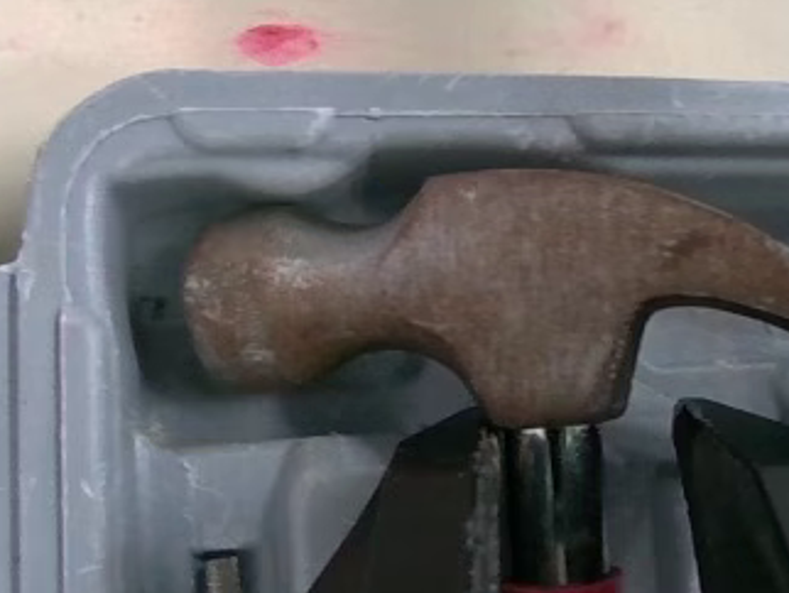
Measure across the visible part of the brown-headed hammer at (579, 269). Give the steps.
Real size ~ 2.4 cm
Edge pixels: (579, 172), (579, 422)
Apparent size = 422 - 172 = 250 px
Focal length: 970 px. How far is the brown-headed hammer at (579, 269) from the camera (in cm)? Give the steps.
Distance = focal length * real size / apparent size = 970 * 2.4 / 250 = 9.3 cm
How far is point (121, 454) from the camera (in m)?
0.093
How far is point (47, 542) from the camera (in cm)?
8.8
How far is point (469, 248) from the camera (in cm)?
9.2
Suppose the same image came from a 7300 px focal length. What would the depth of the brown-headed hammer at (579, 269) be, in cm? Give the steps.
Distance = focal length * real size / apparent size = 7300 * 2.4 / 250 = 70.1 cm
